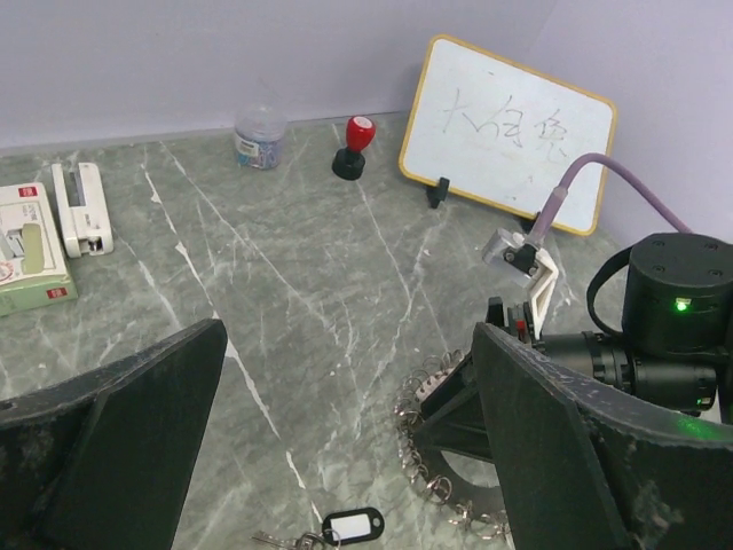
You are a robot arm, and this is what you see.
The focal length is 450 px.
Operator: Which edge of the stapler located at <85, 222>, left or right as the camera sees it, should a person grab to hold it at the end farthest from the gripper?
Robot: left
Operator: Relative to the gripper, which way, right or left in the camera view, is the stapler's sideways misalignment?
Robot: left
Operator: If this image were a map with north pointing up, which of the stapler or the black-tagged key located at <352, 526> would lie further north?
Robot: the stapler
